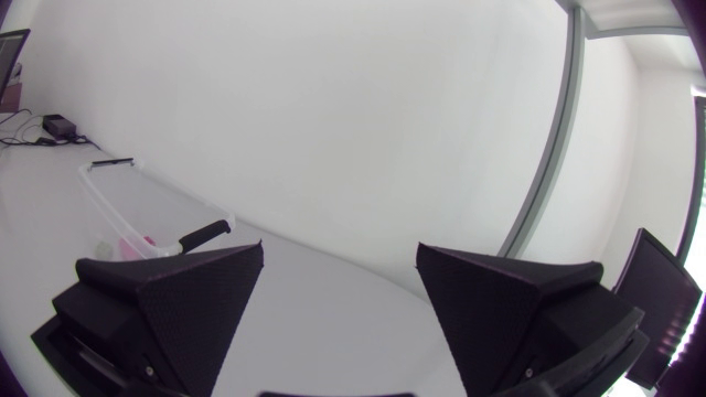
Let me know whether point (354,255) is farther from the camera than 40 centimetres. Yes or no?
yes

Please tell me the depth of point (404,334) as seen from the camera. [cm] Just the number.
51.7

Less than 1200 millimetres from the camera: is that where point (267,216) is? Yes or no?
yes

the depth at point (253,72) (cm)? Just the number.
65.1

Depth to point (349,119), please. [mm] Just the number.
702

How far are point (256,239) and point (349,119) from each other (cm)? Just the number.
43.8

